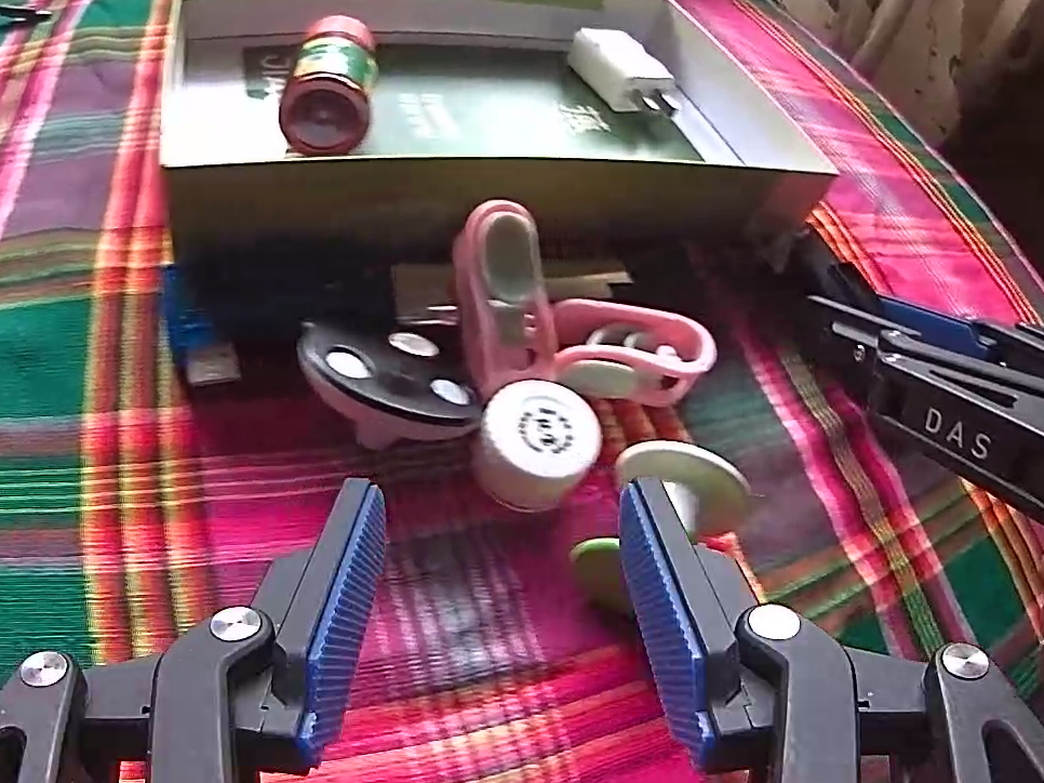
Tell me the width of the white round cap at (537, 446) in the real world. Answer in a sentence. For the white round cap at (537, 446), the width is 2.7 cm.
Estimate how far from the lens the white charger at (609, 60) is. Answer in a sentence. The distance between the lens and the white charger at (609, 60) is 27.5 cm.
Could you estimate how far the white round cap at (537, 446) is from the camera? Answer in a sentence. The white round cap at (537, 446) has a depth from the camera of 14.7 cm.
